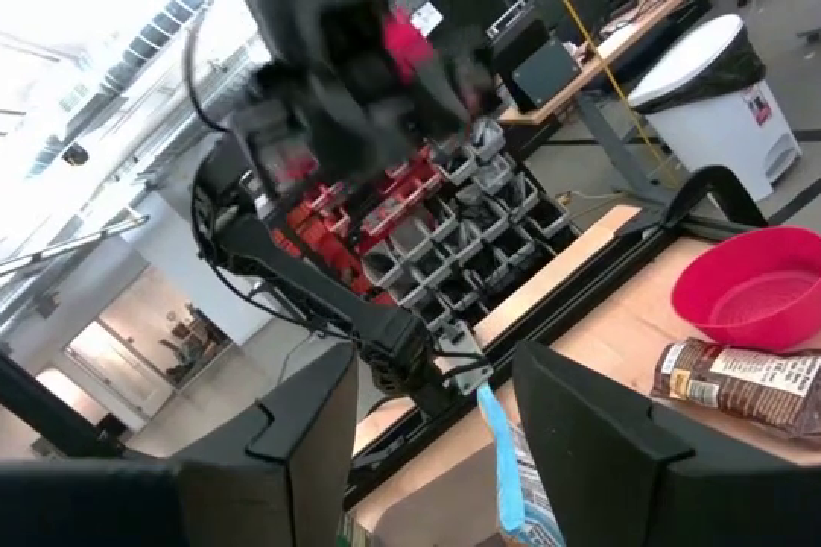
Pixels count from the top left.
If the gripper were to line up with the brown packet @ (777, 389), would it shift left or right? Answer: Right, I think.
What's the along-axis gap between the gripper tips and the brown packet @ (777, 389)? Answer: Still 20 cm.
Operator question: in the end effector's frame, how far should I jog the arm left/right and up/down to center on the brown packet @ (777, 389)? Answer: Move the gripper 27 cm right and 14 cm down.
